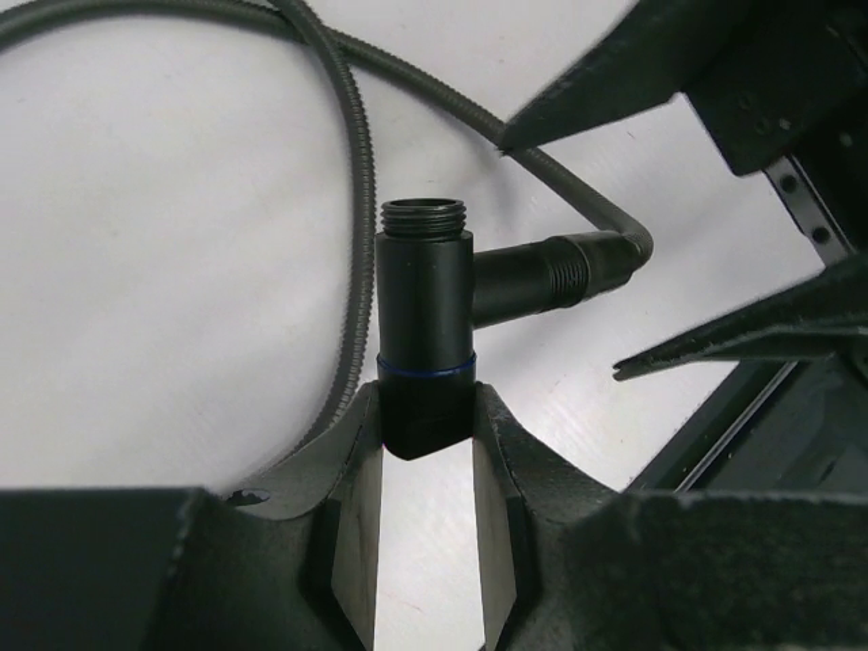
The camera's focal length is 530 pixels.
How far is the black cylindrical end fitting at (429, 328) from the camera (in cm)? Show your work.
Real size ≈ 2.2 cm
Opposite edges: (379, 329), (472, 328)
Apparent size = √((472 − 379)² + (329 − 328)²) = 93 px
Depth = focal length × real size / apparent size = 530 × 2.2 / 93 = 12.5 cm
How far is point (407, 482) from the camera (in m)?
0.30
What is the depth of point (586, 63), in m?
0.15
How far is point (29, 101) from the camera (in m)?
0.27
